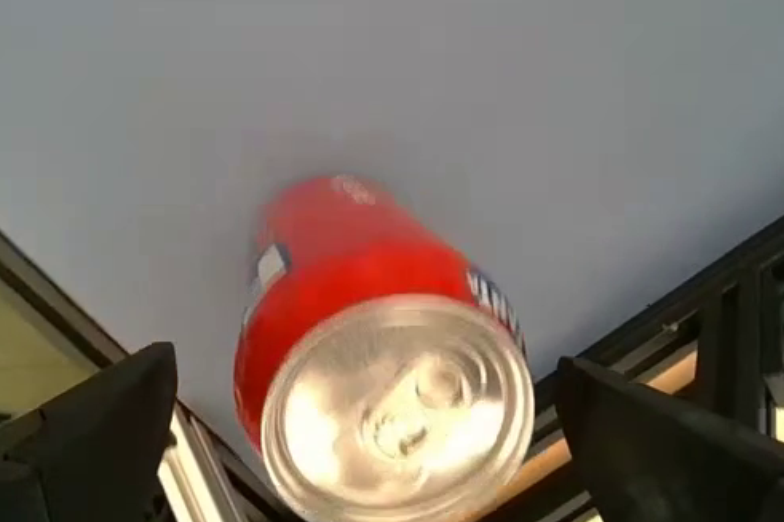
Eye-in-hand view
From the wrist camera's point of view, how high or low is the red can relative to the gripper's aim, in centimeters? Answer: up 0.5
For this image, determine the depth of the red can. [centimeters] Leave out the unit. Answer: 10.0
